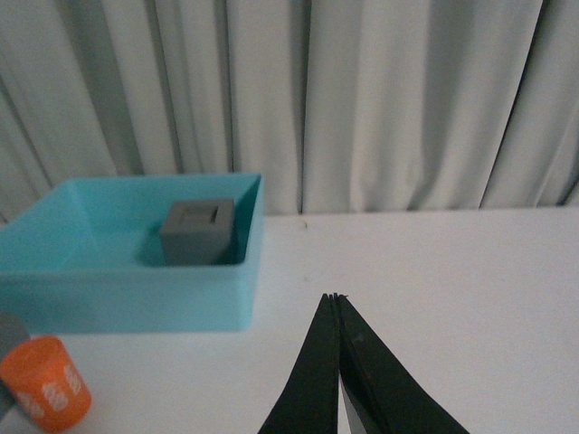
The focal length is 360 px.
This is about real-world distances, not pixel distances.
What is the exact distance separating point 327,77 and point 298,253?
26.0 cm

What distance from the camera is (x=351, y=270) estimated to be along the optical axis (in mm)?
516

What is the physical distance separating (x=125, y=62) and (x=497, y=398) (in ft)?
1.956

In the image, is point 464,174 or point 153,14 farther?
point 464,174

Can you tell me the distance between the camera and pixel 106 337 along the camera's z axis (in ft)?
1.390

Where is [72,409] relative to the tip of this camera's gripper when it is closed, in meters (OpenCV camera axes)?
(-0.206, 0.149, 0.225)

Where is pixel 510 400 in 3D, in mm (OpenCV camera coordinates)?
(213, 174, 345)

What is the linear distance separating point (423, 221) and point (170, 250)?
0.417 m

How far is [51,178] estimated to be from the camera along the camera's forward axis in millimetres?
600

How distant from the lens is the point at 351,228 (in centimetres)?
61.1

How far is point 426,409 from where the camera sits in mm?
61

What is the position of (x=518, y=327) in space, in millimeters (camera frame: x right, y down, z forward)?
(270, 126, 421)

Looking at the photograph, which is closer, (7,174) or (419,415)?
(419,415)

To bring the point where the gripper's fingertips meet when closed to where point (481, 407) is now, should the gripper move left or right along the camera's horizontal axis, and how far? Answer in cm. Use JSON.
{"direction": "right", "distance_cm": 17.5}

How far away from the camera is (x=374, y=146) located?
0.590 m

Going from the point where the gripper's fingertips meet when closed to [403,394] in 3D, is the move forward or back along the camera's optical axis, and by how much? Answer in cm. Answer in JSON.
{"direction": "back", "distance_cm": 3.6}

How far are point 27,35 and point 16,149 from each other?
0.192m

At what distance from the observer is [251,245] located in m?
0.410

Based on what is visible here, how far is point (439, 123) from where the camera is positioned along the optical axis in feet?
1.874

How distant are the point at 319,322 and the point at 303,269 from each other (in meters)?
0.438

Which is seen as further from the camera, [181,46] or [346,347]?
[181,46]

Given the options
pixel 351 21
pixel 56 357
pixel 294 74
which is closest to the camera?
pixel 56 357

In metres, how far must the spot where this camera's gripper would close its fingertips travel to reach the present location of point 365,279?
0.414

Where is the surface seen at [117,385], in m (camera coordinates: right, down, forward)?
(-0.179, 0.170, 0.369)

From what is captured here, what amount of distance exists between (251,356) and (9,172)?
53.1cm

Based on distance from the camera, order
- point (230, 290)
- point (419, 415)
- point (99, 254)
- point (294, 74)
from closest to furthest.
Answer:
point (419, 415) < point (230, 290) < point (294, 74) < point (99, 254)

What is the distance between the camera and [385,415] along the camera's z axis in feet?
0.197
